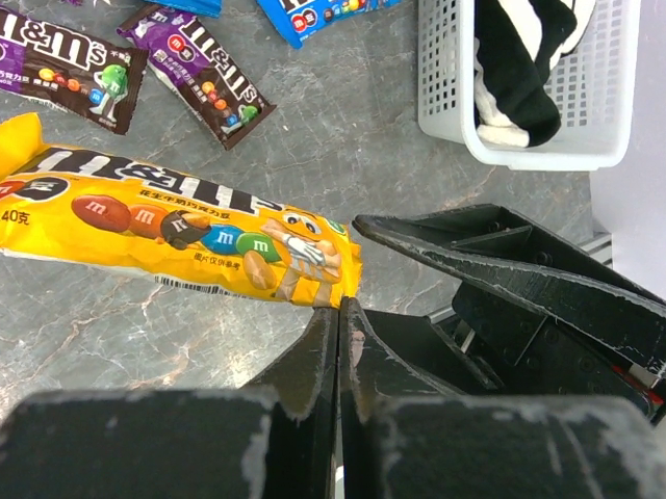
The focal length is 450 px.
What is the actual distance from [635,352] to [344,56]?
1.170 feet

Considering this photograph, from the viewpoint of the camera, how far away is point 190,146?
1.175ft

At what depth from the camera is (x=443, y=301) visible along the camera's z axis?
51.7cm

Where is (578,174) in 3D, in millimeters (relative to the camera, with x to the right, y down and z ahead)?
(347, -107, 626)

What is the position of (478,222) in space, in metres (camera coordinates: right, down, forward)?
(0.067, -0.012, 0.207)

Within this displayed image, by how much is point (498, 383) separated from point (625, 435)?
185 millimetres

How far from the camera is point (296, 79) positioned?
15.60 inches

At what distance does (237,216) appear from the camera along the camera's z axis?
14.8 cm

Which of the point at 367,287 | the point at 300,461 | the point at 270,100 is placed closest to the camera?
the point at 300,461

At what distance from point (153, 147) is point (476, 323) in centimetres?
26.6

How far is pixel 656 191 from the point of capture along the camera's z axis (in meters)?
0.61

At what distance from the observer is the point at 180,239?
0.442ft

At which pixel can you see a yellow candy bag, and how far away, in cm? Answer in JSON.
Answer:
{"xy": [136, 218], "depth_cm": 13.3}

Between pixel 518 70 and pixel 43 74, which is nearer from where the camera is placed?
pixel 43 74

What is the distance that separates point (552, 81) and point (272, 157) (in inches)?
14.57

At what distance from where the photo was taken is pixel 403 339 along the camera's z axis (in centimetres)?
20.3

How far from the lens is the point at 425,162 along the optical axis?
0.48m

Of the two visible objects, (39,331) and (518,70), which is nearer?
(39,331)
